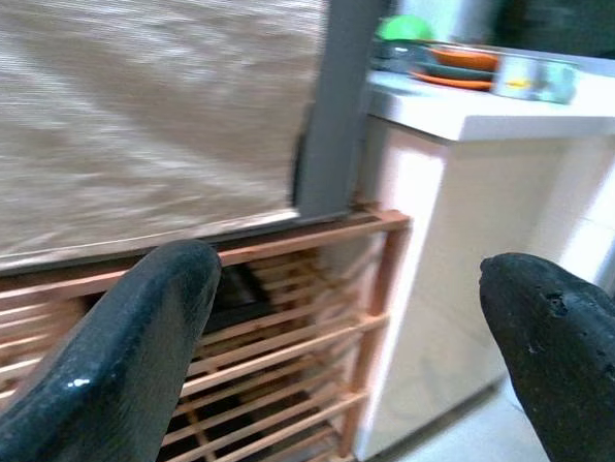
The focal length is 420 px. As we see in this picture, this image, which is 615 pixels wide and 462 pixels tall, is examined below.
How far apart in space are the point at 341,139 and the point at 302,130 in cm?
6.0

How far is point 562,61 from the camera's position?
78.8 cm

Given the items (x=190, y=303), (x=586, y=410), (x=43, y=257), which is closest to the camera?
(x=586, y=410)

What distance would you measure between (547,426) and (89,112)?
0.367 meters

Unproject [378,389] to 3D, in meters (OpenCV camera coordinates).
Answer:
(0.126, 0.280, 0.738)

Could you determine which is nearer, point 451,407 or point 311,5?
point 311,5

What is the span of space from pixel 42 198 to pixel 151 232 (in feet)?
0.306

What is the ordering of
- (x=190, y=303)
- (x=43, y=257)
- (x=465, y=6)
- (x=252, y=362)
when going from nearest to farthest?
(x=190, y=303) < (x=43, y=257) < (x=252, y=362) < (x=465, y=6)

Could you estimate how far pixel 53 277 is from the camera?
37.8cm

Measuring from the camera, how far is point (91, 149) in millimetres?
349

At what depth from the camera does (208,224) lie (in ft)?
1.425

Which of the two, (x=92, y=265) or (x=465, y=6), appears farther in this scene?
(x=465, y=6)

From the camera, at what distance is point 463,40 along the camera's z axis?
40.23 inches

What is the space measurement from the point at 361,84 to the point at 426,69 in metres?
0.513

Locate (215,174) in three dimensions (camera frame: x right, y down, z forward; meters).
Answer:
(-0.092, -0.057, 0.416)

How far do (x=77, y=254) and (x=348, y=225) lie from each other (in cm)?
32.2

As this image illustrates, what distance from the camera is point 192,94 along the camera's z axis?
14.47 inches

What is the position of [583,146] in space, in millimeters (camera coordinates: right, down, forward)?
(508, -156, 747)

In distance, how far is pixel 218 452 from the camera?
25.73 inches

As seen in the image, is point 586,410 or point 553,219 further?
point 553,219

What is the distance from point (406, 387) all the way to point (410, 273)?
0.874ft

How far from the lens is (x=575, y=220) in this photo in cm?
83.3

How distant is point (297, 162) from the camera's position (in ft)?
1.536
